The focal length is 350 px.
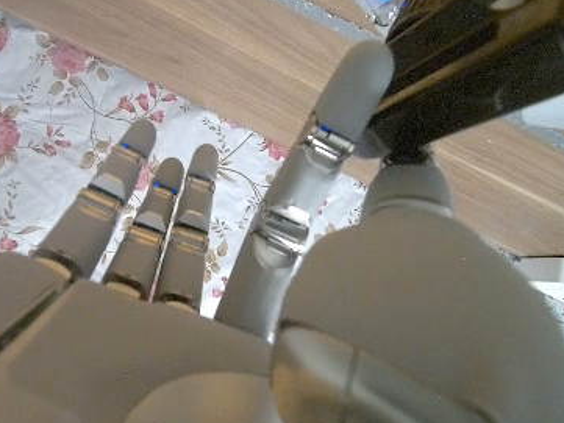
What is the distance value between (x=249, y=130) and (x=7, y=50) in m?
0.41

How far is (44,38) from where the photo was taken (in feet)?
1.64

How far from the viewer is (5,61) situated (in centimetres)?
47.5

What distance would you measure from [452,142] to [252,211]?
11.48 inches

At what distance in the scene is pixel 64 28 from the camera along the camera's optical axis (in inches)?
18.51

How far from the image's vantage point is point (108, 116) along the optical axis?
523 mm

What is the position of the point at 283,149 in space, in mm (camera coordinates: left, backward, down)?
(3, -628, -101)

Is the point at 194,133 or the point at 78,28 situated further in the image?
the point at 194,133

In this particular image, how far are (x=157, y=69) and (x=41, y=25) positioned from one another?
0.19 meters

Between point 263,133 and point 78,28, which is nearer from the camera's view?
point 78,28

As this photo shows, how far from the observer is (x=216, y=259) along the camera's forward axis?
1.856ft

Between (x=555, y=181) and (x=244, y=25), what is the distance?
42.9 cm

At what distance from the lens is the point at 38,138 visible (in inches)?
18.94

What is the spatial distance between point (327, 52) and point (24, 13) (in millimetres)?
446

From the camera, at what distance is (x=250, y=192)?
0.60 meters

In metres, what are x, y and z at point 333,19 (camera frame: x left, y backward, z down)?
(-0.045, -0.360, -0.171)

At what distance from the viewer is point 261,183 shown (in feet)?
2.00

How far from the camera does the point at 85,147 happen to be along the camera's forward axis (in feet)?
1.65

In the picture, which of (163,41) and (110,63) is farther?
(110,63)

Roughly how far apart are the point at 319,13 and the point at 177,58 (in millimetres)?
213

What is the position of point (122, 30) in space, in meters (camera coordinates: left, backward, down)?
(0.216, -0.445, -0.228)
